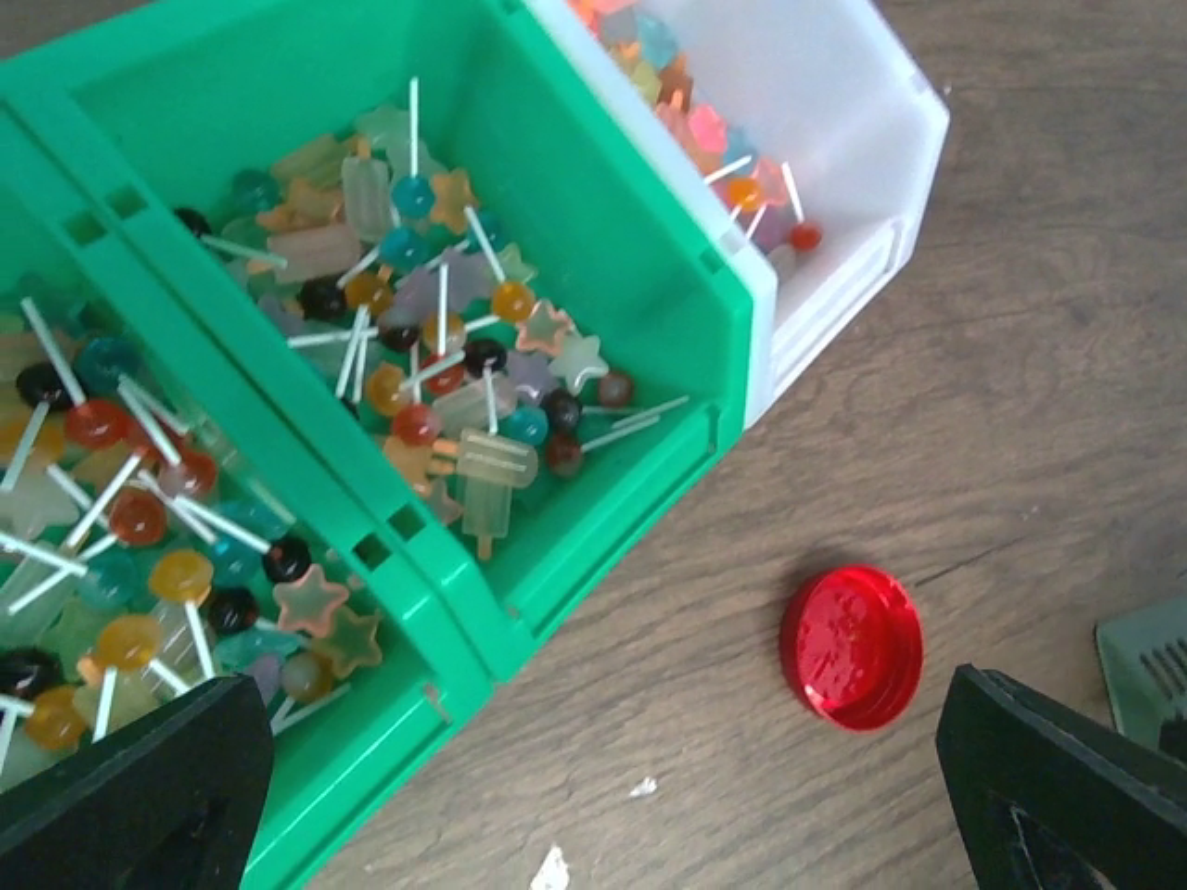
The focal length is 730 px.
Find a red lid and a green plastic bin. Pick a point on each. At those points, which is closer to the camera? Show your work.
Red lid: pixel (850, 640), depth ≈ 30.1 cm
Green plastic bin: pixel (178, 93), depth ≈ 17.6 cm
Compare the depths: 17.6 < 30.1
Closer to the camera: green plastic bin
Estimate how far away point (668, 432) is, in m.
0.233
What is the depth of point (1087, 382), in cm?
38.9
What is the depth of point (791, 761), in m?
0.283
